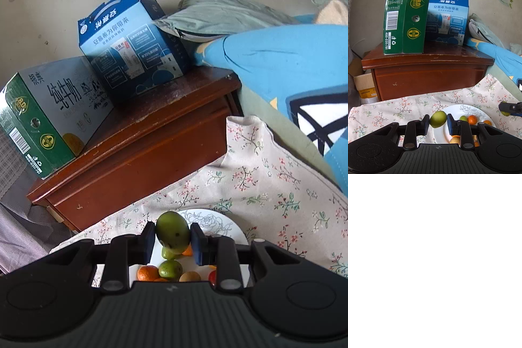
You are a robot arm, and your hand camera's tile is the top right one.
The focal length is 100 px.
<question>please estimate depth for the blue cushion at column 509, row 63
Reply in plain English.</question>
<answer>The z-distance from the camera to the blue cushion at column 509, row 63 is 11.6 in.</answer>
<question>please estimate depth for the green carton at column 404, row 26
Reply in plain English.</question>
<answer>The z-distance from the camera to the green carton at column 404, row 26 is 8.4 in.</answer>
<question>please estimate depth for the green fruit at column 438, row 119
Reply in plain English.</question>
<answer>The z-distance from the camera to the green fruit at column 438, row 119 is 5.4 in.</answer>
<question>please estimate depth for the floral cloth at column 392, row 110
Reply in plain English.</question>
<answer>The z-distance from the camera to the floral cloth at column 392, row 110 is 11.8 in.</answer>
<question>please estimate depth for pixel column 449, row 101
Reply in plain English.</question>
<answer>The z-distance from the camera to pixel column 449, row 101 is 14.1 in.</answer>
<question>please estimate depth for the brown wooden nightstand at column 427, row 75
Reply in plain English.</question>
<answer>The z-distance from the camera to the brown wooden nightstand at column 427, row 75 is 12.9 in.</answer>
